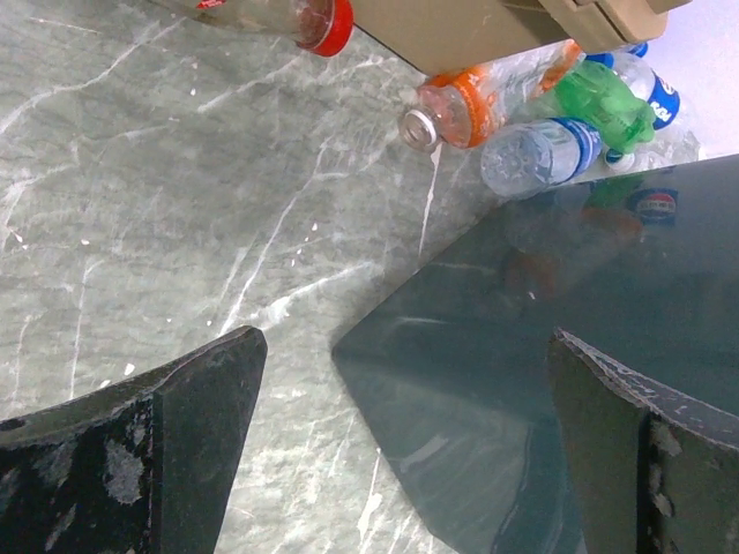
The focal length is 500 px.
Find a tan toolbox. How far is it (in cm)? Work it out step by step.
Location: (447, 35)
Edge pixels: (374, 37), (656, 37)
Span in pixels = 656 - 374 = 282 px
Actual span: about 19.4 cm
Distance from the camera = focal length * actual span / span in pixels = 500 * 19.4 / 282 = 34.4 cm
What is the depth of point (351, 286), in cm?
37.2
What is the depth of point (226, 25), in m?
0.298
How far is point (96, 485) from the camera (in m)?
0.074
